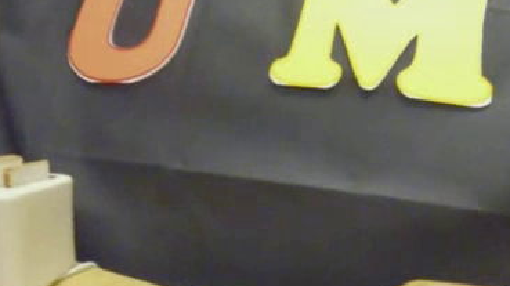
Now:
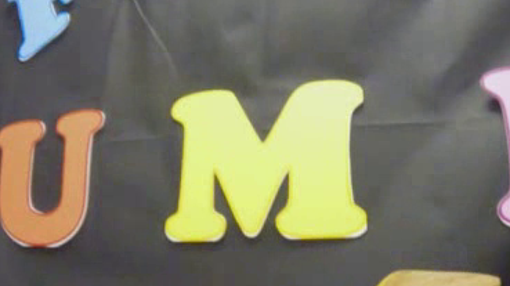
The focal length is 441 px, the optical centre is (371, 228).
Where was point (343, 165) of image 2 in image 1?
[475, 38]
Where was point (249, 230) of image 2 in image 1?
[366, 82]
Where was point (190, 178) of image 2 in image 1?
[308, 26]
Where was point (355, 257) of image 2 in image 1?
[475, 128]
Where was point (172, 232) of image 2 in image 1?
[277, 75]
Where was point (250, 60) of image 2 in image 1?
out of view
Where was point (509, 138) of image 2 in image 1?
out of view
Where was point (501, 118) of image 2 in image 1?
out of view
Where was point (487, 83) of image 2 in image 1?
out of view
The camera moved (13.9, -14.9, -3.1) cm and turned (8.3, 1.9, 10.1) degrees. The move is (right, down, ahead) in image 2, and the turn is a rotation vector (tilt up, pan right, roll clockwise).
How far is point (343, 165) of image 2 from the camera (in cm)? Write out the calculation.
In image 1: (475, 38)
Lens distortion: too large to triangulate
Depth by eye ~ 72.6 cm
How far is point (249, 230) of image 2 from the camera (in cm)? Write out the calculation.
In image 1: (366, 82)
Lens distortion: too large to triangulate
Depth by eye ~ 73.1 cm
